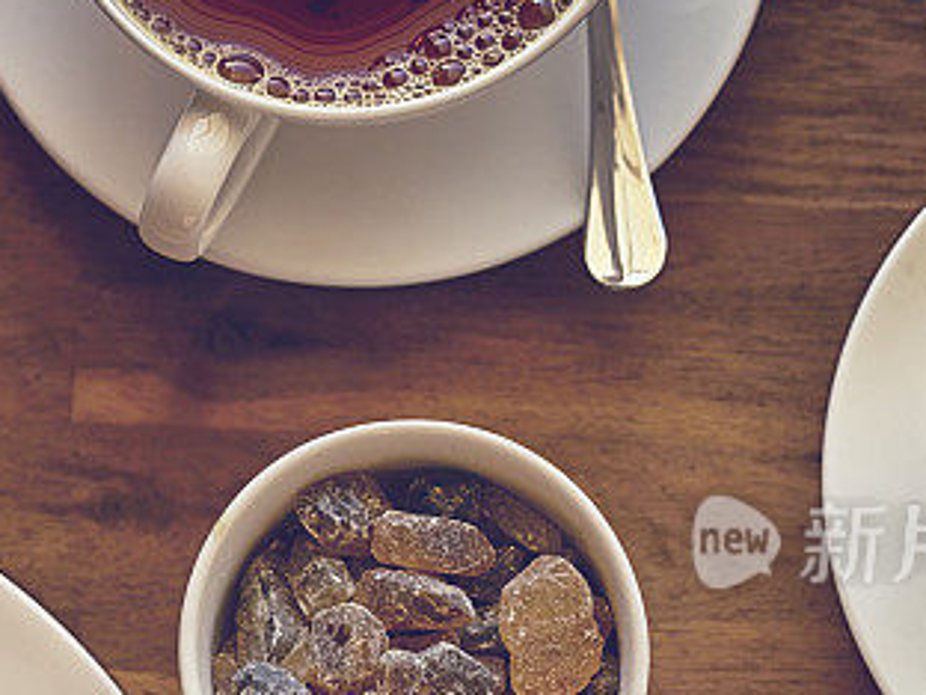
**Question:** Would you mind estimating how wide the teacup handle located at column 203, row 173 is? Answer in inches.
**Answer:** 0.6

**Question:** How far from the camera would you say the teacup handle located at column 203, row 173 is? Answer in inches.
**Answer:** 17.5

